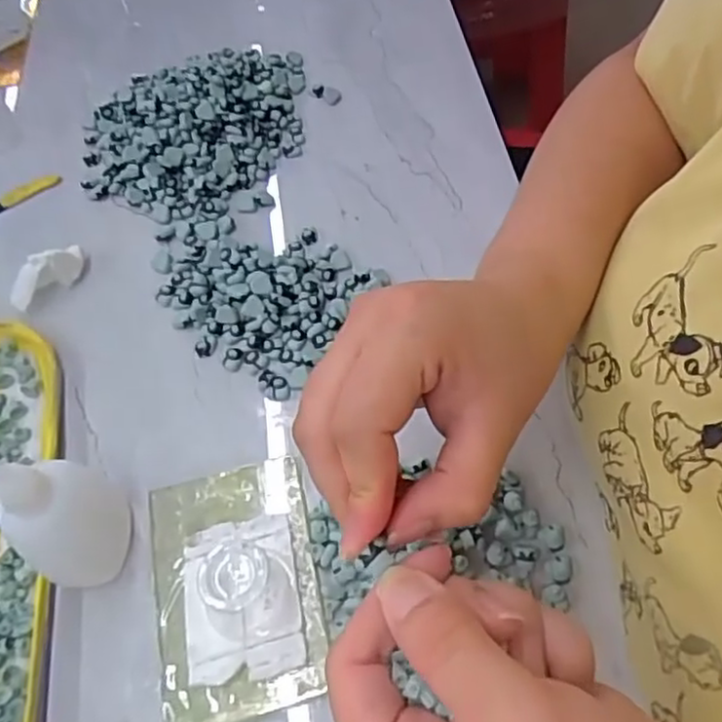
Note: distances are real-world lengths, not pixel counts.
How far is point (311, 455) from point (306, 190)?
0.260 meters

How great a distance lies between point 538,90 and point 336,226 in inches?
42.09

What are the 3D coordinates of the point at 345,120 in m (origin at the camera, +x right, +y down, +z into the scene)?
(-0.008, -0.172, 0.474)

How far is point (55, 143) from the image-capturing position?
0.483m

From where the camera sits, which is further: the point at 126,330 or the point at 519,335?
the point at 126,330

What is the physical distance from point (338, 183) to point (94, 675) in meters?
0.294

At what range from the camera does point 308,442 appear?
221 mm

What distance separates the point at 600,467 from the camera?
26.0cm

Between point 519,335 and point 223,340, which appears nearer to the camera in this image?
point 519,335

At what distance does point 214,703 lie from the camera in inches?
11.87

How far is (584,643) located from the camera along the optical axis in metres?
0.211

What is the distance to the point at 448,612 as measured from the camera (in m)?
0.191

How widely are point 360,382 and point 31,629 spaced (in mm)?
204

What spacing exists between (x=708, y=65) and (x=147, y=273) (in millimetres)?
320

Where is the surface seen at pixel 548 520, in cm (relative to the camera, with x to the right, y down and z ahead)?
(9.1, 7.4, 32.5)

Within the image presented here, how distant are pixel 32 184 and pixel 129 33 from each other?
0.566 ft

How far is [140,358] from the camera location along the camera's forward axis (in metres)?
0.394

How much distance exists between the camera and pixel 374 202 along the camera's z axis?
1.422 ft

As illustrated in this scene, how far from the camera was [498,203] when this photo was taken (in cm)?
42.5

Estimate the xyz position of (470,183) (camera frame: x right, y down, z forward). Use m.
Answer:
(0.073, -0.118, 0.434)
